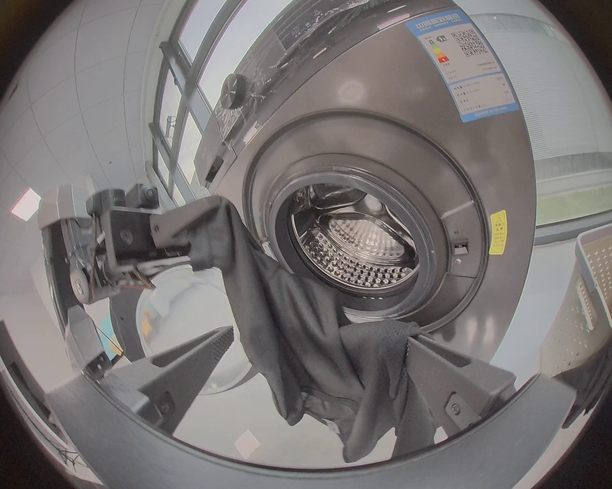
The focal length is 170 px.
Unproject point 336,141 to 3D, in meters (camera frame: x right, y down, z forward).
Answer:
(0.036, -0.125, 0.182)

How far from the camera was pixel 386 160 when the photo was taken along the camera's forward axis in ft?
0.539

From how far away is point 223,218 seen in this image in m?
0.112

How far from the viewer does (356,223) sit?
56.7 cm

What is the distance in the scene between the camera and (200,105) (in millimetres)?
1030

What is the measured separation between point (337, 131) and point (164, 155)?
3171mm

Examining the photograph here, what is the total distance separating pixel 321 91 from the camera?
0.473ft

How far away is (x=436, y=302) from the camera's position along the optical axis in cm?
21.8

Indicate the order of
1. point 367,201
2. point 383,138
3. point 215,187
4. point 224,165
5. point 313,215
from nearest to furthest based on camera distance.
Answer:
point 383,138, point 224,165, point 215,187, point 367,201, point 313,215

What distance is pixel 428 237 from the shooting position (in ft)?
0.588

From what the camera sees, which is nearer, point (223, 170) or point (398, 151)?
point (398, 151)

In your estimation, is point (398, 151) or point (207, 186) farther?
point (207, 186)

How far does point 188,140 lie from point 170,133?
0.507 meters

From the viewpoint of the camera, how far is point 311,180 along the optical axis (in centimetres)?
22.8

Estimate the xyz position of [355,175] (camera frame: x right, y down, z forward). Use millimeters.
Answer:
(60, -84, 192)

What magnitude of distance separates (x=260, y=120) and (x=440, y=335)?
0.481 m

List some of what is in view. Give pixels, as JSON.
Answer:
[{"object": "garment", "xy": [300, 331]}]

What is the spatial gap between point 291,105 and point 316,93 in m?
0.037
